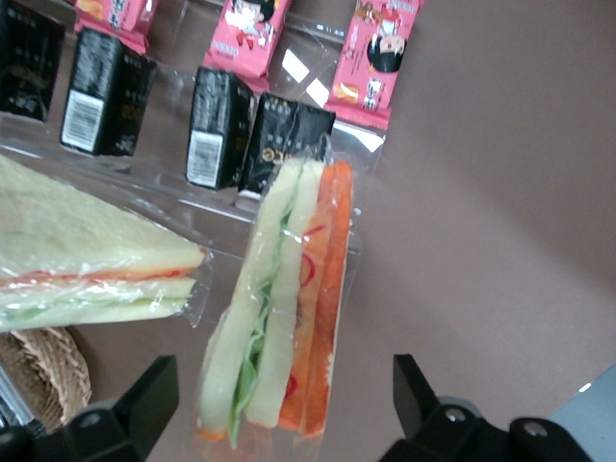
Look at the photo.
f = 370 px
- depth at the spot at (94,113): 9.0 inches
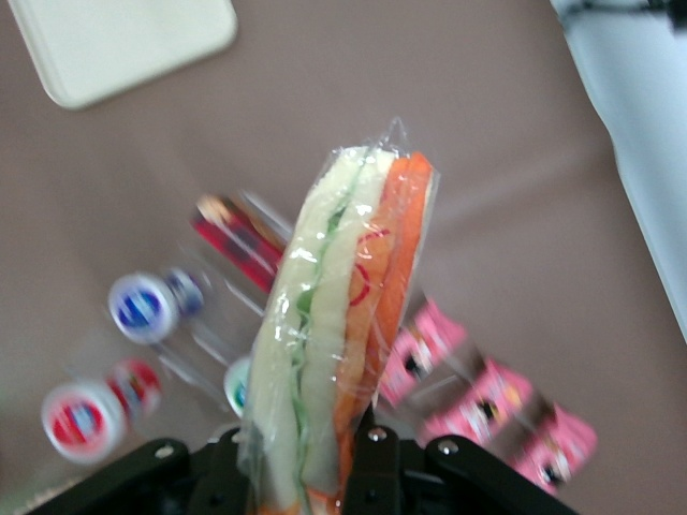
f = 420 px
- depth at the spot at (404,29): 20.4 inches
